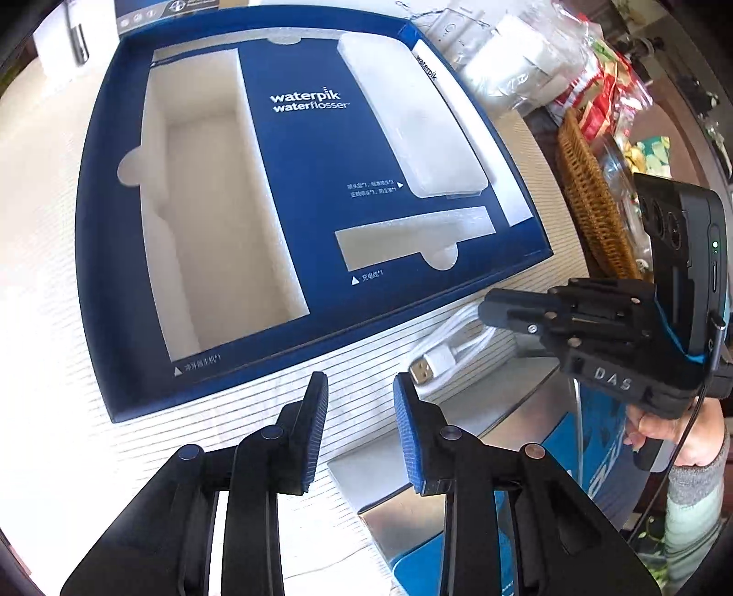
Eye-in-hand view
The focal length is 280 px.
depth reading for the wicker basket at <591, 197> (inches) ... 10.1
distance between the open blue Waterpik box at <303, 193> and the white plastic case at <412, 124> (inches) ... 2.6
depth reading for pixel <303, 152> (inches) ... 3.8
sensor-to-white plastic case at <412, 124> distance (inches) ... 4.4
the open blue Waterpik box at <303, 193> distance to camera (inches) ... 3.7
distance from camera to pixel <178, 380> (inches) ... 2.8
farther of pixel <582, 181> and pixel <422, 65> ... pixel <582, 181>
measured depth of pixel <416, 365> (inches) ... 7.1
